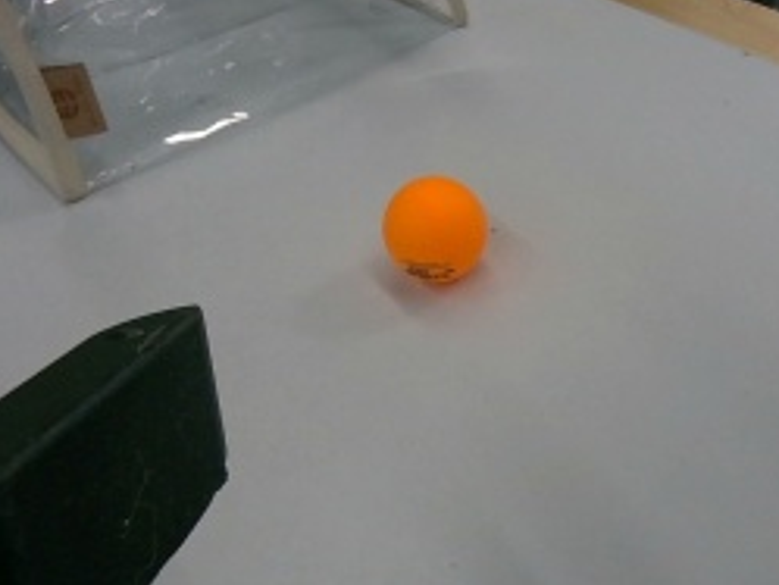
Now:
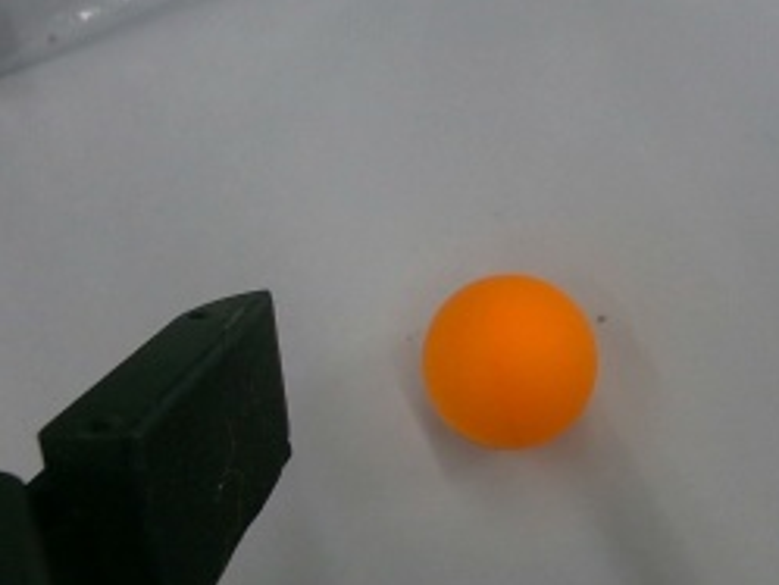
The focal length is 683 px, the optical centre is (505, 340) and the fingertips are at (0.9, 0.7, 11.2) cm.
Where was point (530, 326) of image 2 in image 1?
[441, 193]
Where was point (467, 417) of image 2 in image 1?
[412, 252]
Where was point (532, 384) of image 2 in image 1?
[446, 221]
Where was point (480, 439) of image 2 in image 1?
[421, 263]
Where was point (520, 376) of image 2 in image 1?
[439, 216]
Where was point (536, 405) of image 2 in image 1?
[451, 233]
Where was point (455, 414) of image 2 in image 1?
[404, 254]
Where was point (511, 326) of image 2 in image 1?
[430, 194]
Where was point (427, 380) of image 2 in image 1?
[385, 242]
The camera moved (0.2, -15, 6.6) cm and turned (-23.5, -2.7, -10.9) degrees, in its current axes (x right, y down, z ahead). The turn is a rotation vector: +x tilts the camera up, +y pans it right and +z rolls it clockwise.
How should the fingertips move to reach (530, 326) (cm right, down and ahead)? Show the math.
Match in image 1: (441, 193)
Lens distortion: small
With the camera's turn undone = (441, 193) rotated by (23.5, 2.7, 10.9) degrees = (529, -156)
Parallax in y = -156 - 326 = -482 px
Pixels from centre = -156 - 340 = -496 px
Depth = (focal length × move down - pixels from centre × move ahead) / parallax = (683 × (-15) - (-496) × 6.6) / (-482) = (-10245 - (-3273.6)) / (-482) = -6971.4 / (-482) = 14.5 cm
Right of the camera = (x - centre x) × depth / focal length = (530 - 505) × 14.5 / 683 = 0.5 cm
Down from the camera = (y - centre y) × depth / focal length = (326 - 340) × 14.5 / 683 = -0.3 cm
From the fingertips = (right, down, depth) - fingertips = (0.5, -0.3, 14.5) - (0.9, 0.7, 11.2) = (-0.4, -1.0, 3.3) cm
Would the fingertips close on that exact spot? no
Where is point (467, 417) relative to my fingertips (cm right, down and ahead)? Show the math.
Match in image 1: (412, 252)
Lens distortion: small
With the camera's turn undone = (412, 252) rotated by (23.5, 2.7, 10.9) degrees = (483, -81)
Parallax in y = -81 - 417 = -498 px
Pixels from centre = -81 - 340 = -421 px
Depth = (focal length × move down - pixels from centre × move ahead) / parallax = (683 × (-15) - (-421) × 6.6) / (-498) = (-10245 - (-2778.6)) / (-498) = -7466.4 / (-498) = 15.0 cm
Right of the camera = (x - centre x) × depth / focal length = (467 - 505) × 15.0 / 683 = -0.8 cm
Down from the camera = (y - centre y) × depth / focal length = (417 - 340) × 15.0 / 683 = 1.7 cm
From the fingertips = (right, down, depth) - fingertips = (-0.8, 1.7, 15.0) - (0.9, 0.7, 11.2) = (-1.7, 1.0, 3.8) cm
Would the fingertips close on that exact spot? no
